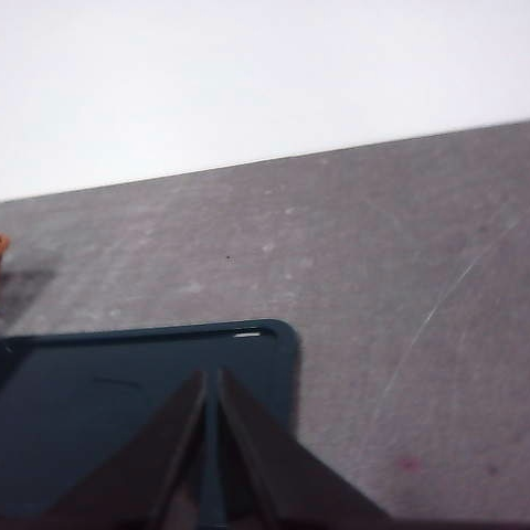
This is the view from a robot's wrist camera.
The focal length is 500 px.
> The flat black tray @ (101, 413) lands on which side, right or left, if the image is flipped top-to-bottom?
left
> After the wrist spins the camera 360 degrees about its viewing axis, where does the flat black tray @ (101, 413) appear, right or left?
left
